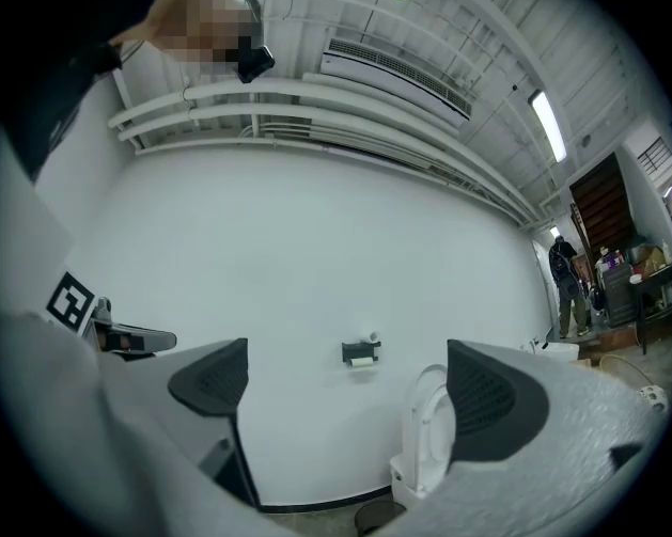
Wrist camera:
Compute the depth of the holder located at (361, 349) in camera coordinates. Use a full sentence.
The distance between the lens and the holder located at (361, 349) is 71.2 centimetres.

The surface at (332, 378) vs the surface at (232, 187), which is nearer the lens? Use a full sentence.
Comparing the surface at (332, 378) and the surface at (232, 187), the smaller distance from the camera belongs to the surface at (332, 378).

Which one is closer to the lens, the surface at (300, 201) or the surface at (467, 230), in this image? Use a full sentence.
Between the surface at (300, 201) and the surface at (467, 230), the one closer to the camera is the surface at (300, 201).

